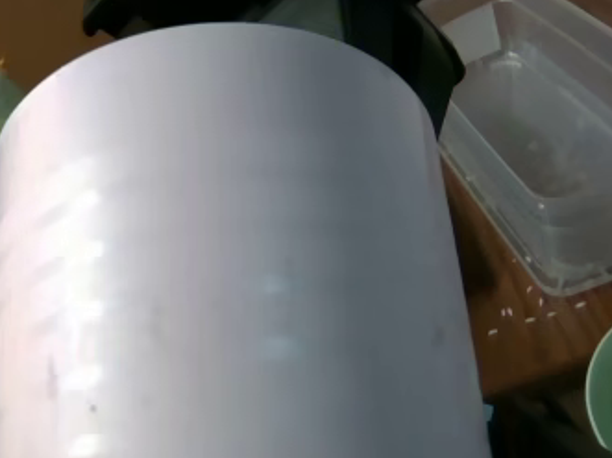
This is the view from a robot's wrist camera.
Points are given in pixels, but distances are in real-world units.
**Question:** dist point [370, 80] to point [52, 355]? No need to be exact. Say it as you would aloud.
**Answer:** five centimetres

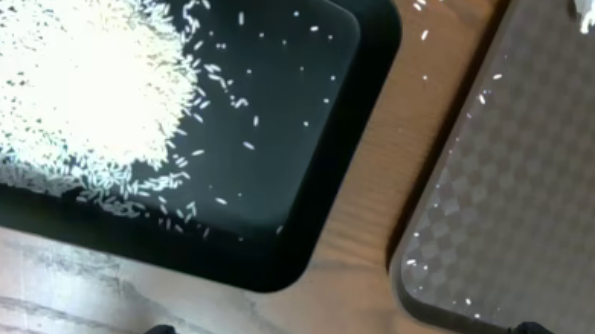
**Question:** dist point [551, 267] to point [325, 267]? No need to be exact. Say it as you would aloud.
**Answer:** nineteen centimetres

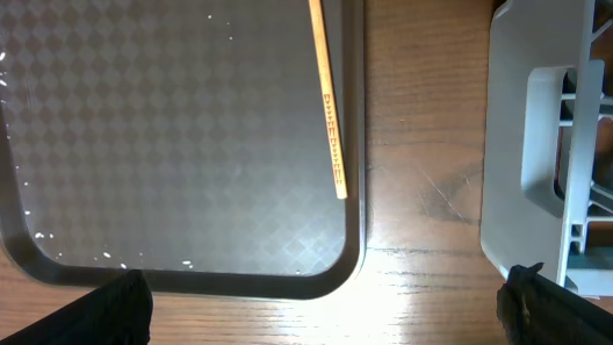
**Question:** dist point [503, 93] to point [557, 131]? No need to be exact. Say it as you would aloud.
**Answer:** four centimetres

